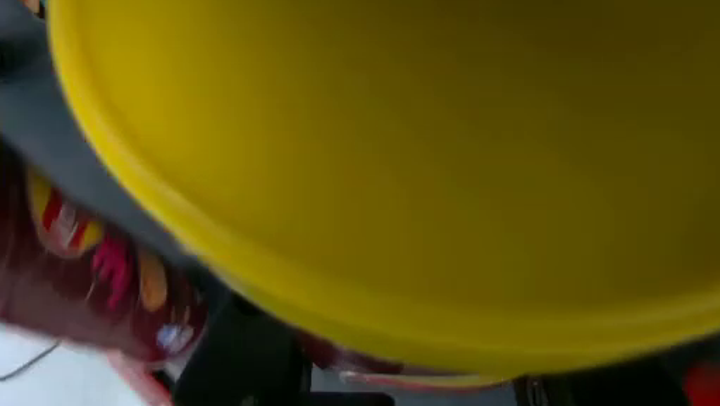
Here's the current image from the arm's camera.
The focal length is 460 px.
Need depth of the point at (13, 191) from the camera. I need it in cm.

The camera is 14.2 centimetres from the point at (13, 191).

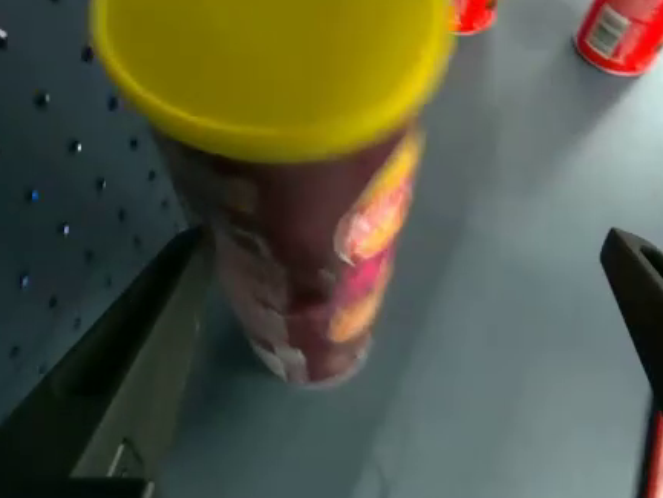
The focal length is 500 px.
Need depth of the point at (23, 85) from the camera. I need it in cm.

The camera is 18.9 centimetres from the point at (23, 85).

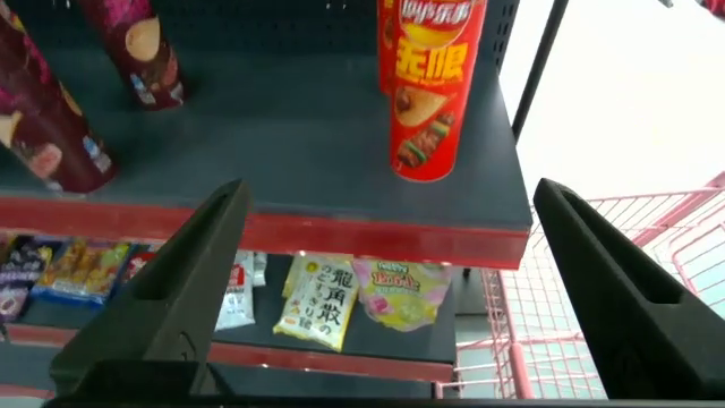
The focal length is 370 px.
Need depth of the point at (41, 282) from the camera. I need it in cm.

The camera is 74.9 centimetres from the point at (41, 282).

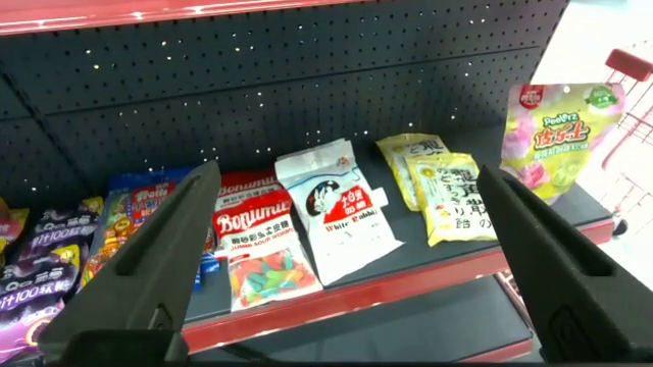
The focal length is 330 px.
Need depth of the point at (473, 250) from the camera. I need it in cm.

The camera is 51.8 centimetres from the point at (473, 250).

